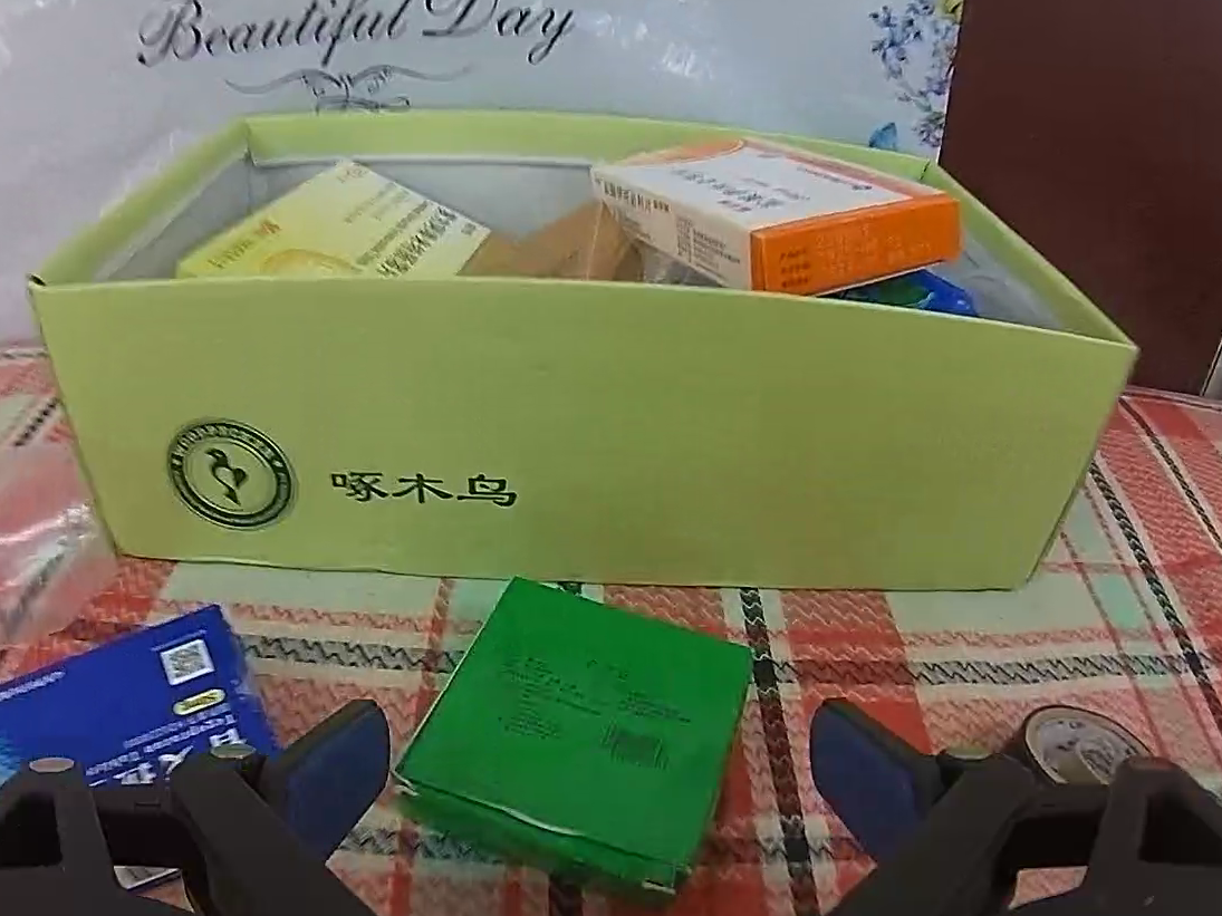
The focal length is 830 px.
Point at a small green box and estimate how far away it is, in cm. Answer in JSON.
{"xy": [583, 742], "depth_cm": 16.2}
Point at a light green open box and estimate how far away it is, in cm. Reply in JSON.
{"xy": [588, 469], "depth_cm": 19.7}
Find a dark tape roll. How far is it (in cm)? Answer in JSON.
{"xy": [1070, 742], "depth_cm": 17.1}
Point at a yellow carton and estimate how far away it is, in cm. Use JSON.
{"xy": [338, 230], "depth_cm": 24.3}
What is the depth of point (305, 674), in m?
0.19
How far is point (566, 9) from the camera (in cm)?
26.5
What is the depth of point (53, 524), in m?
0.22
